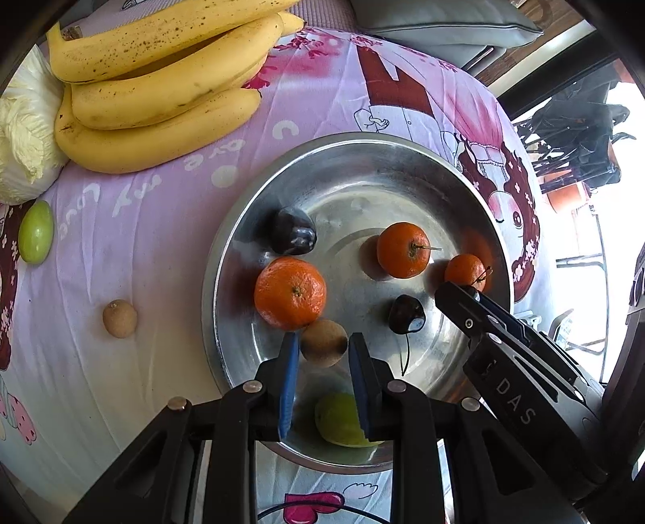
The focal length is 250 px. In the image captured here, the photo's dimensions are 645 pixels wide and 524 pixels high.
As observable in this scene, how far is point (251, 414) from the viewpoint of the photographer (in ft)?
0.231

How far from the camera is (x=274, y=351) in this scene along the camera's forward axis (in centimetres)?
14.8

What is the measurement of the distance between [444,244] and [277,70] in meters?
0.220

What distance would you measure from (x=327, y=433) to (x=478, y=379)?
9.8cm

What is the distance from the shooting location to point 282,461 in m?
0.141

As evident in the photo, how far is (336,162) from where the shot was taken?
0.147 meters

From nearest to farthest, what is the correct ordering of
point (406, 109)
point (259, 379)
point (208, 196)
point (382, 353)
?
1. point (259, 379)
2. point (208, 196)
3. point (382, 353)
4. point (406, 109)

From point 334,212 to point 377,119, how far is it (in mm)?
105

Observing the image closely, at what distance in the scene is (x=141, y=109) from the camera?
0.092 metres

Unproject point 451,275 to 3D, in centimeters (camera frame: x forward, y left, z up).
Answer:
(17.1, -9.9, 0.2)

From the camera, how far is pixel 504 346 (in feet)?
0.239

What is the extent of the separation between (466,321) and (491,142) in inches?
10.16

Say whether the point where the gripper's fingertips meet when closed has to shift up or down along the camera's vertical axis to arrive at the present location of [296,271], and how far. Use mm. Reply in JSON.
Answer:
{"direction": "up", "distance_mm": 37}

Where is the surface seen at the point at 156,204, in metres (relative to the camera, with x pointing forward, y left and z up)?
(0.137, 0.113, 0.049)

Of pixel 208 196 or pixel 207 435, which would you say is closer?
pixel 207 435

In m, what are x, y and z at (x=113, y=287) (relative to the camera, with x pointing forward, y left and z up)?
(0.124, 0.142, -0.007)

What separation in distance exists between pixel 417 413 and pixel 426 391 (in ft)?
0.447

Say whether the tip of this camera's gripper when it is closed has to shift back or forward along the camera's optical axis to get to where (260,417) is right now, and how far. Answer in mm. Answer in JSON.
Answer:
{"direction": "back", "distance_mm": 61}

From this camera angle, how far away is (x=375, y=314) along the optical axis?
170 millimetres

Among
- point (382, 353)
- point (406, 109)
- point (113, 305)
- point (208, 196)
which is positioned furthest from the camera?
point (406, 109)

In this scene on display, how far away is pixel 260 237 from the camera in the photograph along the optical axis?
14.0 cm

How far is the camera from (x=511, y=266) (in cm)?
20.5

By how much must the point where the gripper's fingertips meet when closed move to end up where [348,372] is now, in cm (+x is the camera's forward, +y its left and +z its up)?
(3.1, -1.9, -3.1)

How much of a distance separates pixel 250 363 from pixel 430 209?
0.176m

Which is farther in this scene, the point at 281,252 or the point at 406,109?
the point at 406,109

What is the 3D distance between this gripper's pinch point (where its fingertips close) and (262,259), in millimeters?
59

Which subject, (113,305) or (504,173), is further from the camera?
(504,173)
